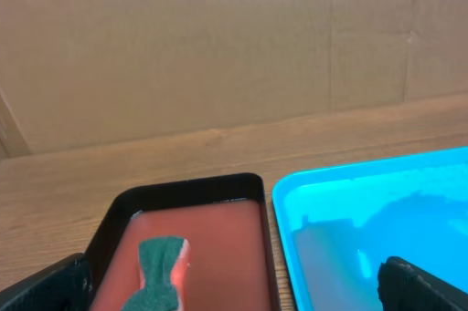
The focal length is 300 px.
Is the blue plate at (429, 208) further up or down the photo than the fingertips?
up
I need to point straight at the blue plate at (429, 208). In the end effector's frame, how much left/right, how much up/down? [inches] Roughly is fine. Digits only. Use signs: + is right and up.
8, -5
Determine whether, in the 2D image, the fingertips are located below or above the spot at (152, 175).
below
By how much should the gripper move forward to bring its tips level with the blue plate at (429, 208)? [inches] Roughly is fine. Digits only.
8
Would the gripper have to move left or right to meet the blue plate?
right
